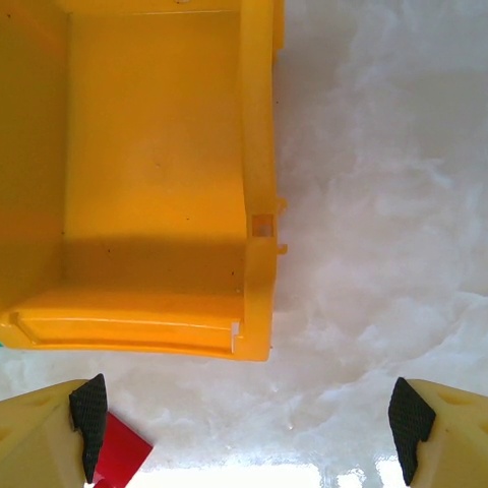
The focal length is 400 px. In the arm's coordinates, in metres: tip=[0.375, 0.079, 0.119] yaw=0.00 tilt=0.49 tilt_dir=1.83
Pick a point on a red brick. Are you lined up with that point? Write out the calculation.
Red brick: pixel (122, 455)
Where the gripper would land: (267, 342)
Gap right in the image ≈ -0.075 m
Gap up in the image ≈ -0.065 m
Image right, in the arm's axes = (cos(yaw), sin(yaw)) = (cos(0.00), sin(0.00)) = (1.000, 0.000)
Image up, in the arm's axes = (-sin(yaw), cos(yaw)) = (0.000, 1.000)
Move = gap right * image right + gap up * image up = -0.075 * (1.000, 0.000) + (-0.065) * (0.000, 1.000) = (-0.075, -0.065) m
Target = tip + move = (0.375, 0.079) + (-0.075, -0.065) = (0.300, 0.014) m
Length of the move = sqrt((-0.075)^2 + (-0.065)^2) = 0.099 m
Lined up (within 0.02 m)? 0.099 >= 0.02, so no
